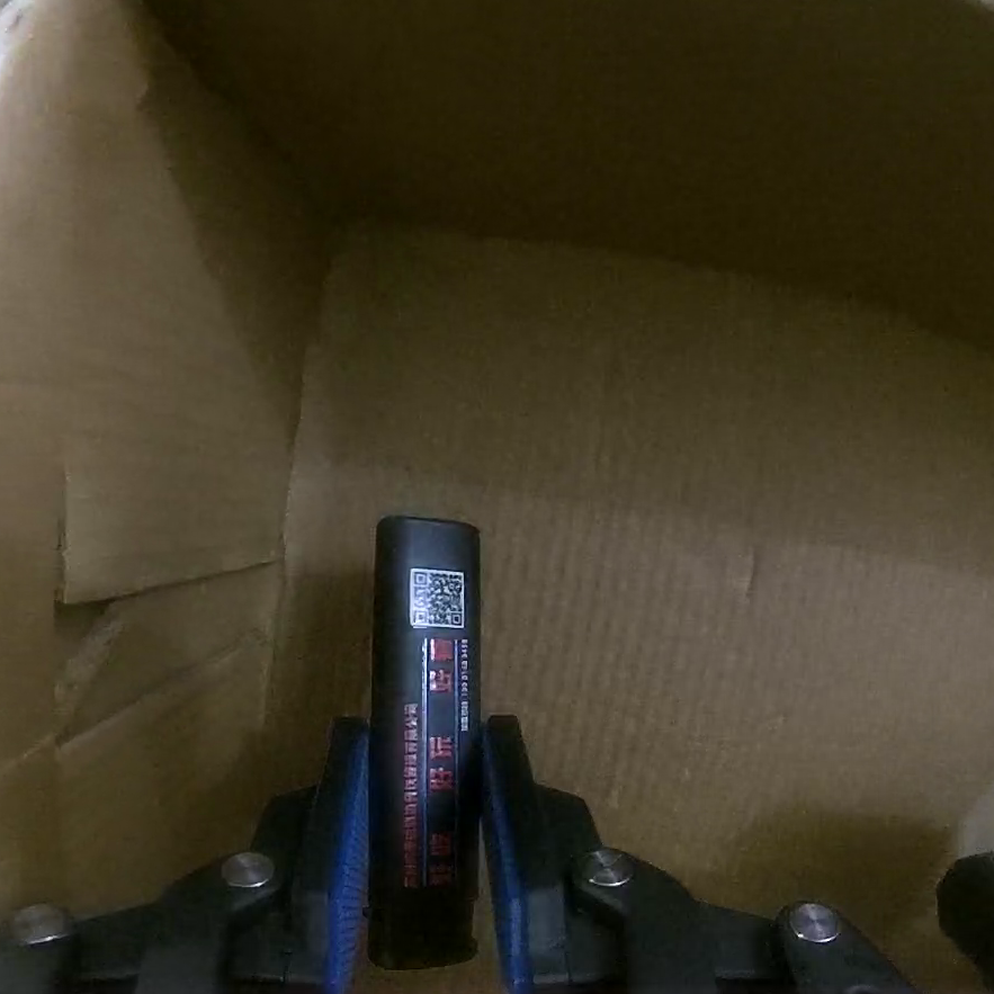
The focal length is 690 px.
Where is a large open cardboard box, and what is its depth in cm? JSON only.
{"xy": [657, 161], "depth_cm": 9.4}
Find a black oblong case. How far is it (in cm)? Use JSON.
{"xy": [429, 679], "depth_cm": 11.4}
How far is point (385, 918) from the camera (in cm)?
11.0
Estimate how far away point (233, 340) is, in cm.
11.5
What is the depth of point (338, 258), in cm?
14.9
